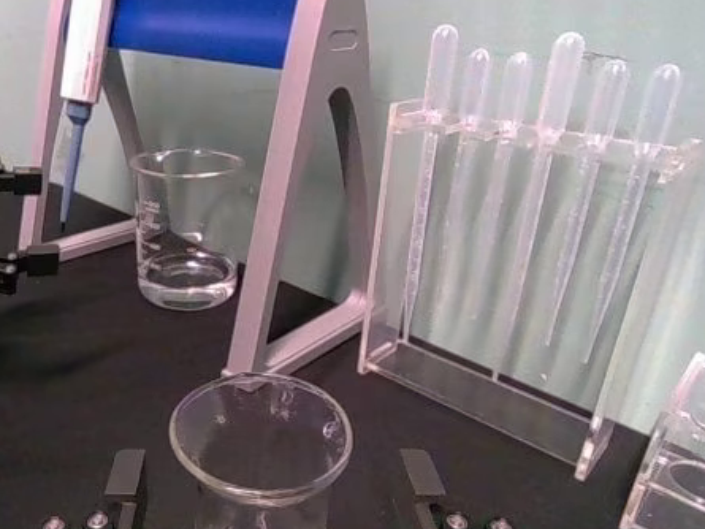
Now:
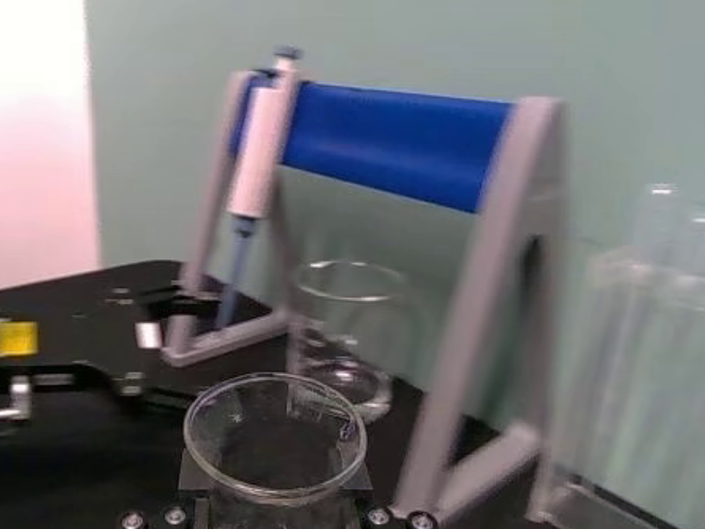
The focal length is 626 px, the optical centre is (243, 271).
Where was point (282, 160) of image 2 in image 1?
[109, 39]
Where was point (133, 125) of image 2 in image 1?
out of view
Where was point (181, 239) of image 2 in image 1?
hidden
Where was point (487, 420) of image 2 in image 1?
[329, 296]
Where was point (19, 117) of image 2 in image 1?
out of view
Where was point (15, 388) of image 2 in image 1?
out of view
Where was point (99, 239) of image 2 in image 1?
out of view
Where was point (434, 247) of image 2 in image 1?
hidden
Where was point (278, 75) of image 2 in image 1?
out of view
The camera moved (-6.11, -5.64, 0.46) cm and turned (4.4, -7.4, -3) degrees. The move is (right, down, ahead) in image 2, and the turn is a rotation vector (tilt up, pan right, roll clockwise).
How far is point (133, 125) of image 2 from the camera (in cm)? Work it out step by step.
Match in image 1: out of view, so can't triangulate
Estimated depth ≈ 91.3 cm
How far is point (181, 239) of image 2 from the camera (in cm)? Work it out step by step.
Match in image 1: hidden, so can't triangulate
Estimated depth ≈ 87.2 cm
